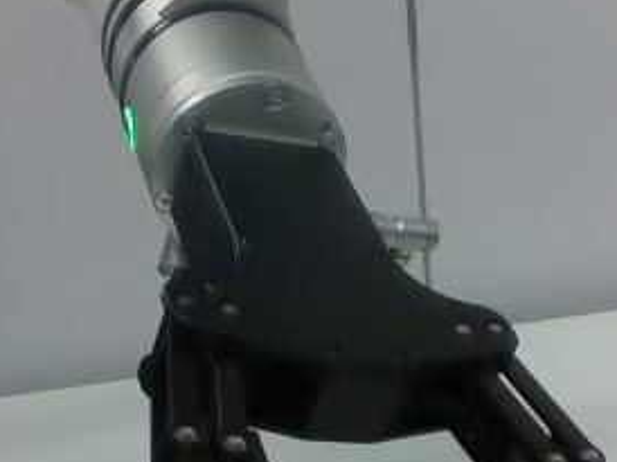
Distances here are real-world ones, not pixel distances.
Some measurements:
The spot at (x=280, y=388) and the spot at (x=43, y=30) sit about 46.7 cm from each other.
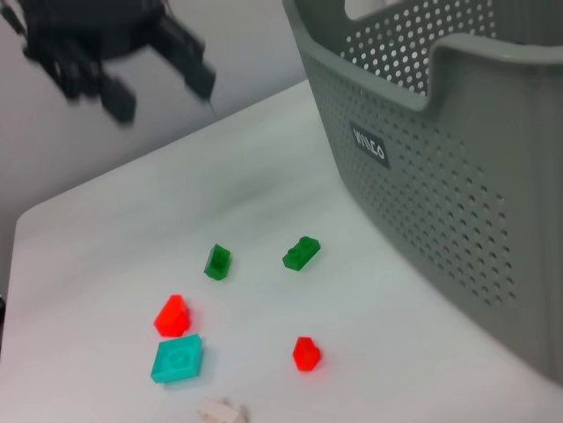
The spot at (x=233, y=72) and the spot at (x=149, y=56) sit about 12.0 cm from each other.
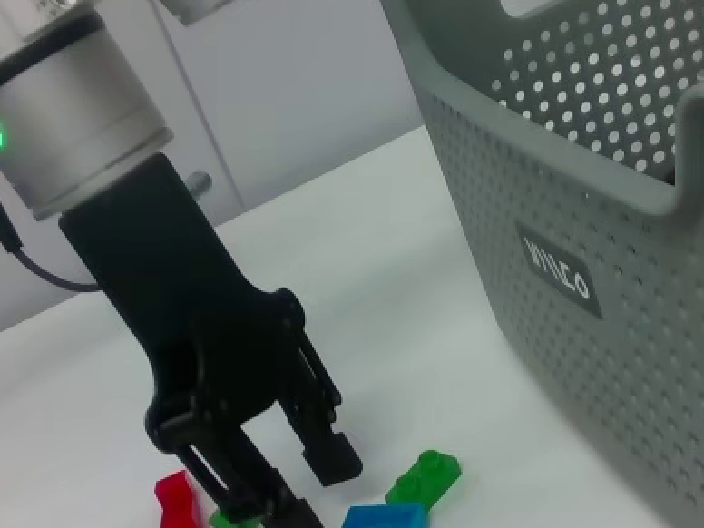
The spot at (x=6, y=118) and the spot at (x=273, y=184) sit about 47.4 cm from each other.
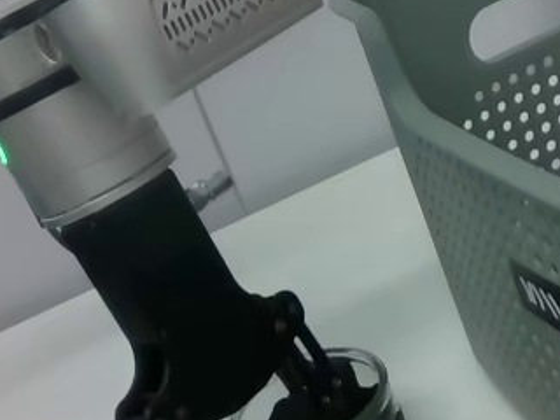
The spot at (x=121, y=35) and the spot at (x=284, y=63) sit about 47.0 cm from each other.
